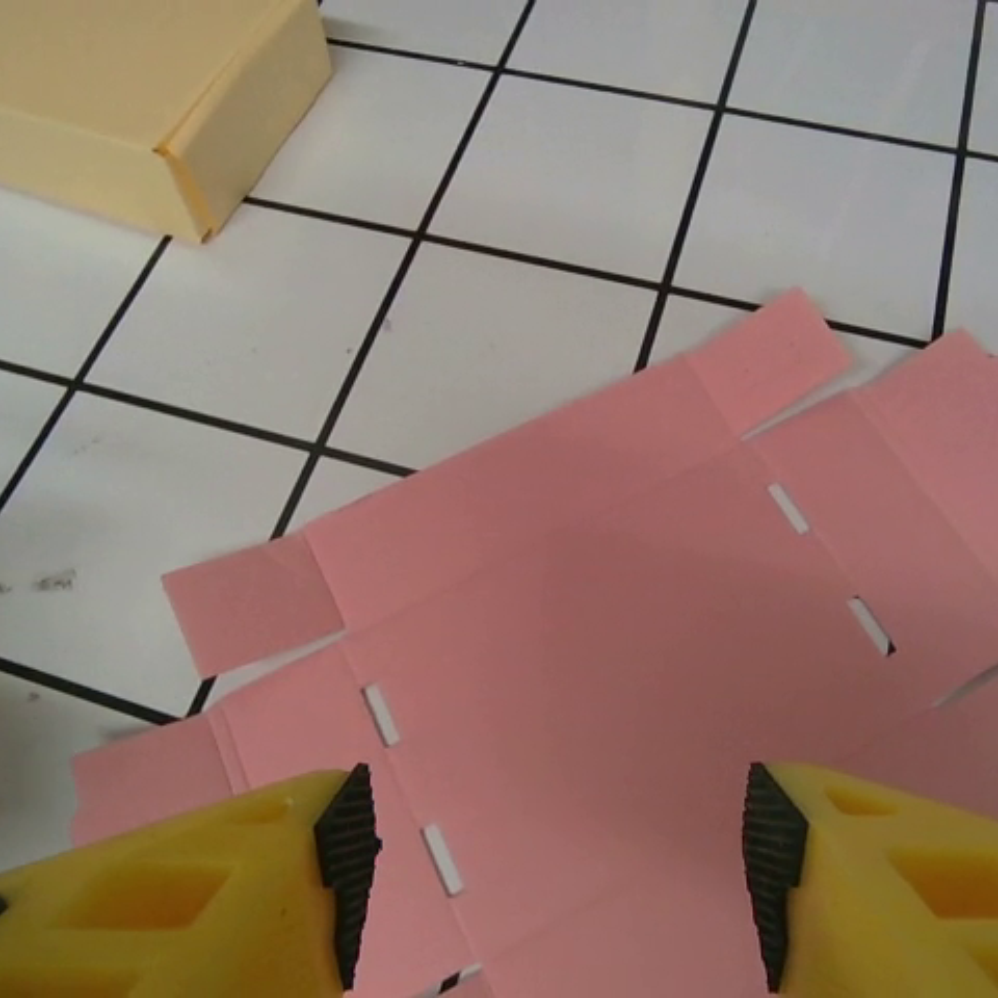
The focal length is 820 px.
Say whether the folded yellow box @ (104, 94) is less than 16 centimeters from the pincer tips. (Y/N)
N
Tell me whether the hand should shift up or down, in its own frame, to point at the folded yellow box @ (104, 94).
up
